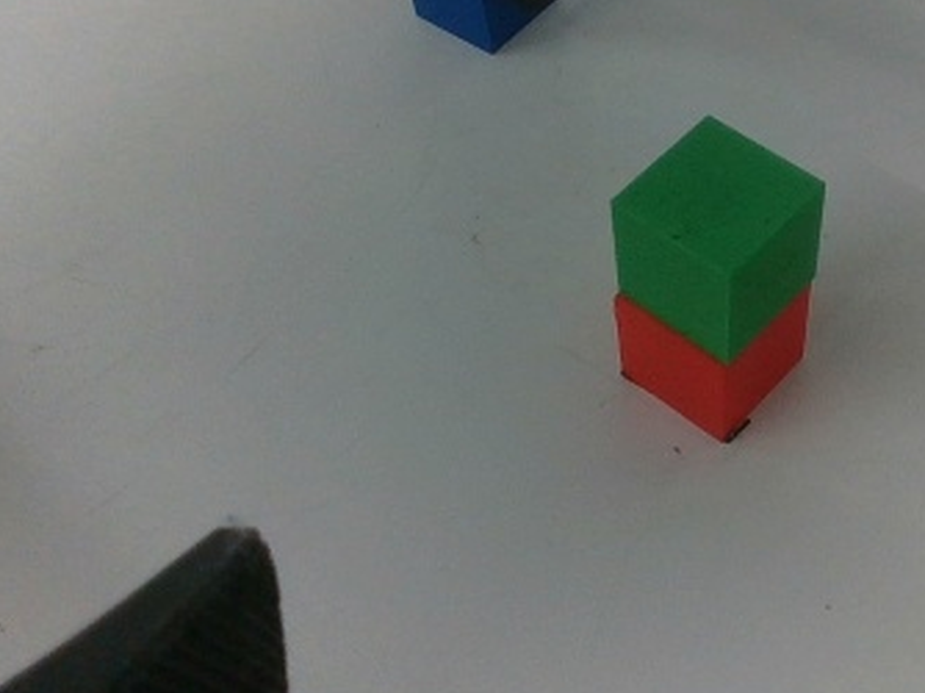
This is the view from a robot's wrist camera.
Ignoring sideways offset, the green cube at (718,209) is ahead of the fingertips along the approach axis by 281 mm.
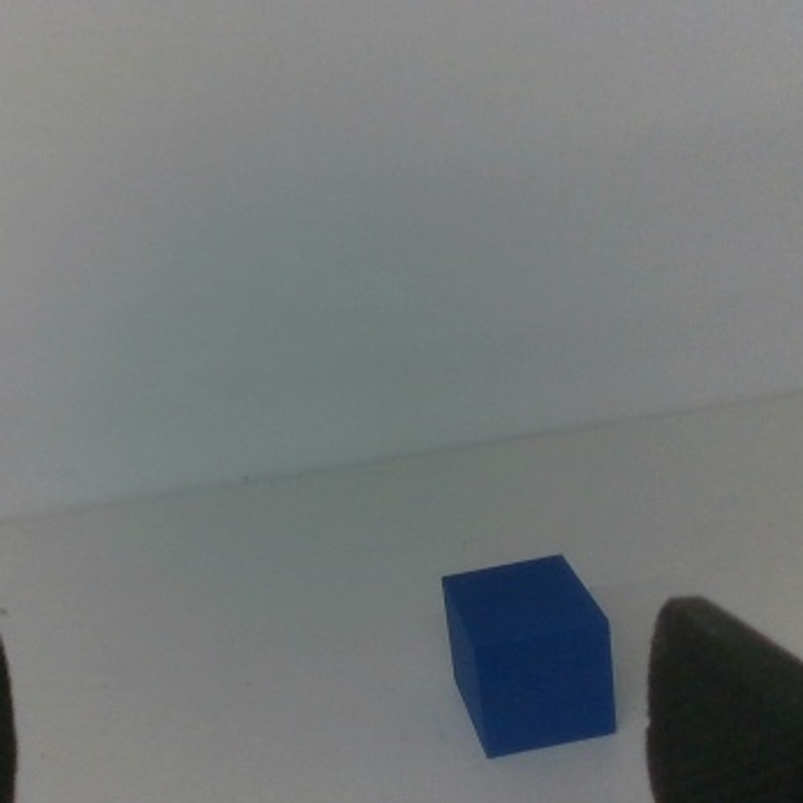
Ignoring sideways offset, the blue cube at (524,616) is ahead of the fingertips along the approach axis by 232 mm.
